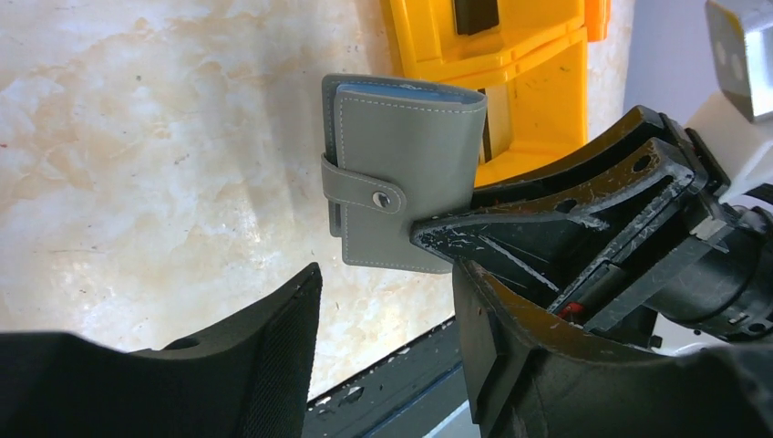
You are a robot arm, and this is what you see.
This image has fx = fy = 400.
Q1. Quick check: is the hand left or right of the strap located at column 353, row 189 in the frame?
A1. right

Q2. Relative to the strap located at column 353, row 189, where is the grey card holder located at column 404, row 123 along the camera's left/right, up/down and forward/back axes?
A2. right by 2.6 centimetres, then up by 2.8 centimetres, then back by 2.3 centimetres

